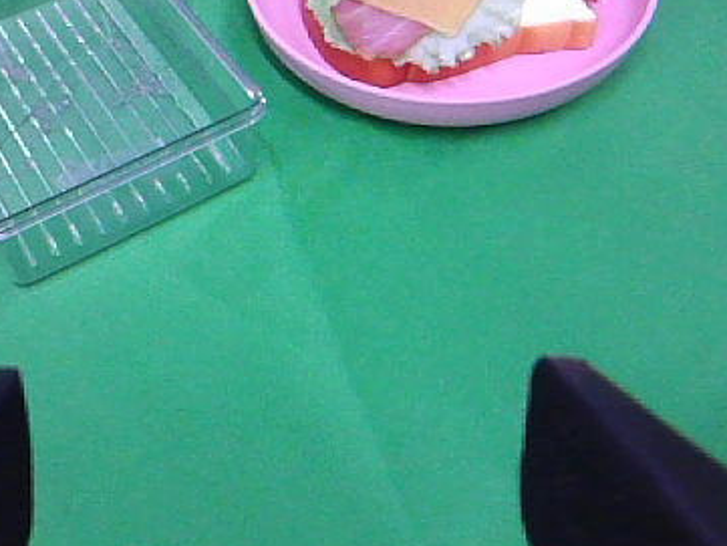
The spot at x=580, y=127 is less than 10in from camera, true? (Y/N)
N.

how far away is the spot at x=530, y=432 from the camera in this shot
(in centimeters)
12.2cm.

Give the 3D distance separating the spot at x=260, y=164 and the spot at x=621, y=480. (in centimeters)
38.2cm.

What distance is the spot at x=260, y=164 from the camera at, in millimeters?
466mm.

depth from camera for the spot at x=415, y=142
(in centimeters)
47.6cm.

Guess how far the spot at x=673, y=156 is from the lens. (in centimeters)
47.6cm.

